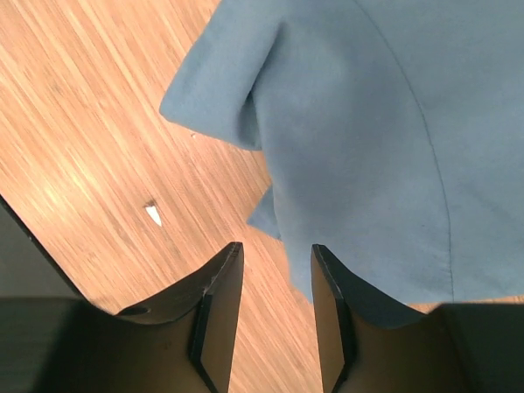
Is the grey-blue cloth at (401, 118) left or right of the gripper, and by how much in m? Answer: right by 0.068 metres
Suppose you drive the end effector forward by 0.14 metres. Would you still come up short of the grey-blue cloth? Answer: no
